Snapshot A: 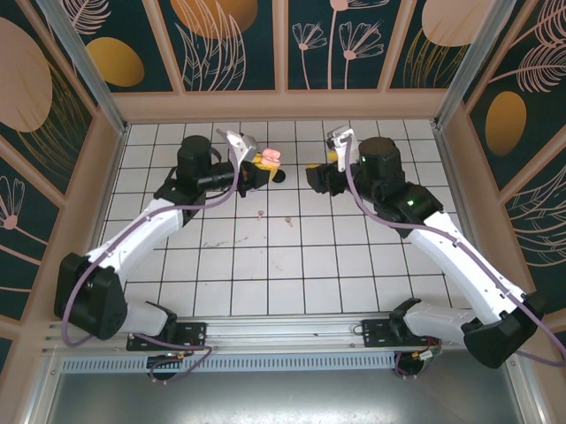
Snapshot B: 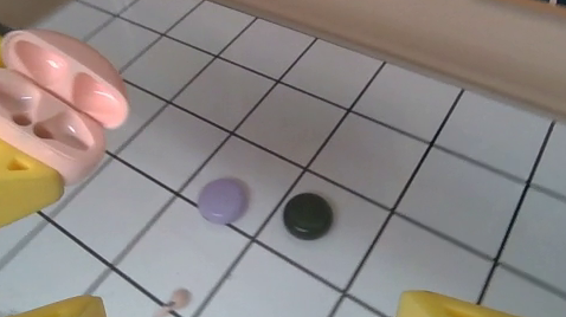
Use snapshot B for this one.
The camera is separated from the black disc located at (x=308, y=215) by 45.0 centimeters.
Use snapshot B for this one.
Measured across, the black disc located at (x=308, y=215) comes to 4.8 centimeters.
